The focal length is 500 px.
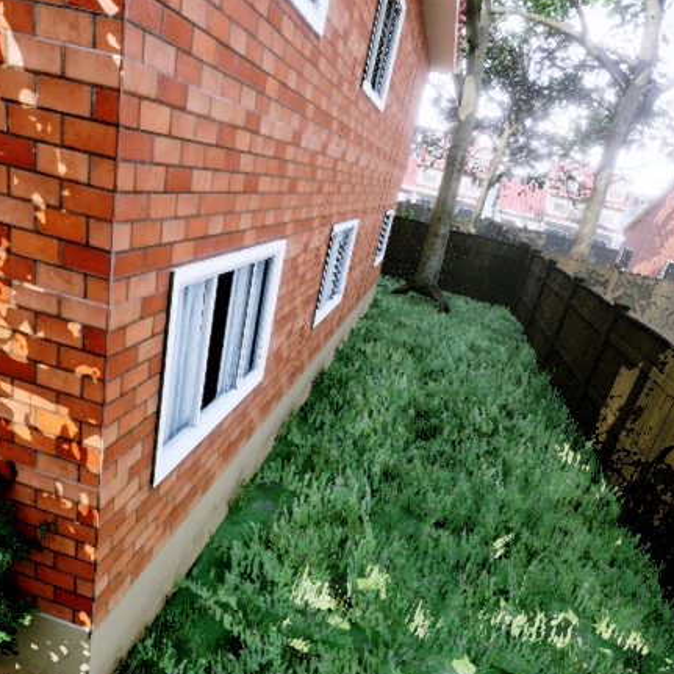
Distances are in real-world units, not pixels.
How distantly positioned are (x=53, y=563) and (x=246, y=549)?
2.08 meters

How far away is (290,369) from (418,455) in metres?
2.04

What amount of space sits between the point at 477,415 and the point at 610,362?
253cm

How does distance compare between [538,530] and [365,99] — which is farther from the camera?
[365,99]

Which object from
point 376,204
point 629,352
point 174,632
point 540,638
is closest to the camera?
point 174,632

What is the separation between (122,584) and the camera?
3.10m

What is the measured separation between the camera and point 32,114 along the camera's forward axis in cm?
209

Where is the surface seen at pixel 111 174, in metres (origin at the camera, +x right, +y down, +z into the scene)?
(-0.92, -0.66, 2.09)

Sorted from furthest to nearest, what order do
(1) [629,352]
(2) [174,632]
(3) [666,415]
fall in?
(1) [629,352]
(3) [666,415]
(2) [174,632]

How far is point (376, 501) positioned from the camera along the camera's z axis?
18.5 feet

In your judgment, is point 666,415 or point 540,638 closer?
point 540,638

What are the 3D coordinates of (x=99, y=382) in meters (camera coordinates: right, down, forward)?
(-1.13, 0.22, 2.38)

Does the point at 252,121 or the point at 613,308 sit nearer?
the point at 252,121

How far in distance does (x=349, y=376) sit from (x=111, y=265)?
6.95 metres

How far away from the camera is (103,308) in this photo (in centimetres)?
227

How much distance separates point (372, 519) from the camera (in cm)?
535

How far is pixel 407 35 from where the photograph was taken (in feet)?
27.4

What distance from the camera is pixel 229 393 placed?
14.0 feet

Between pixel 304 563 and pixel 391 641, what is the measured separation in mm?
1019

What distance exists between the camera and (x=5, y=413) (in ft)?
8.39

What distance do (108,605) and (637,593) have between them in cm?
516

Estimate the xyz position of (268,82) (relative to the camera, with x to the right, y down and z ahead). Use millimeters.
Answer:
(-446, -1650, 3342)

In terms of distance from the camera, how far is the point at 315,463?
613 centimetres
